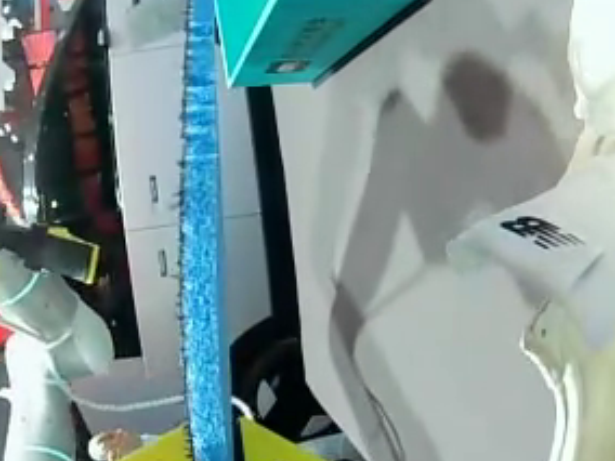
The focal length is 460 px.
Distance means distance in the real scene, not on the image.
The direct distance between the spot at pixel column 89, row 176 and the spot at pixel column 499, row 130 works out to 2539 mm.
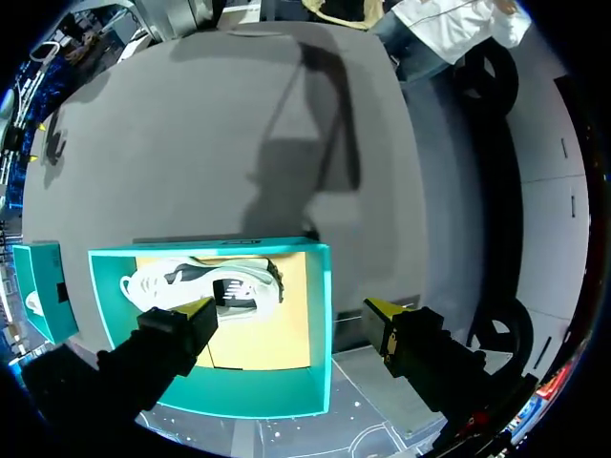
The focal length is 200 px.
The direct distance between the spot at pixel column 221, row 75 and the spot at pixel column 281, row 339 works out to 585 mm.
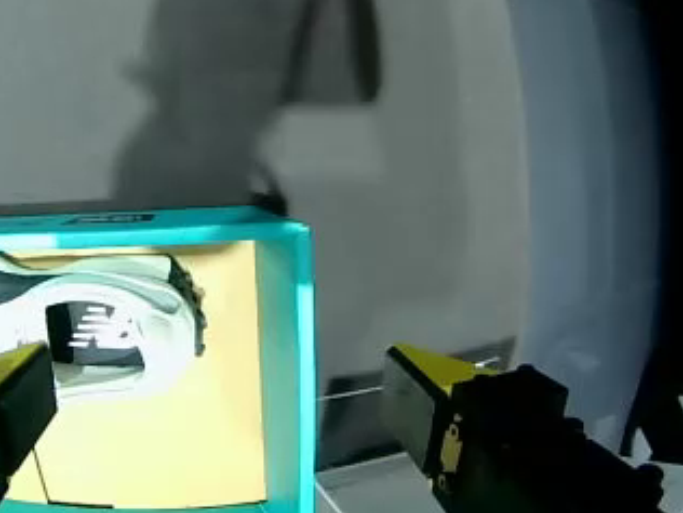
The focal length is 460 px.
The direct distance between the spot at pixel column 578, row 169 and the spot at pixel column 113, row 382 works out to 505 mm.
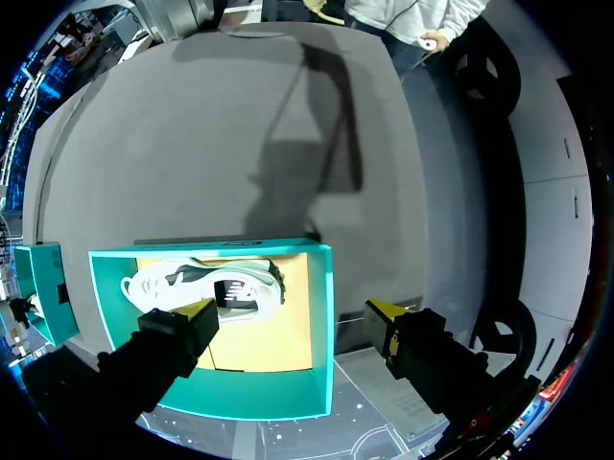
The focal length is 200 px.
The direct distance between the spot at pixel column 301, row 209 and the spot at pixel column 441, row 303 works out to 437 mm.
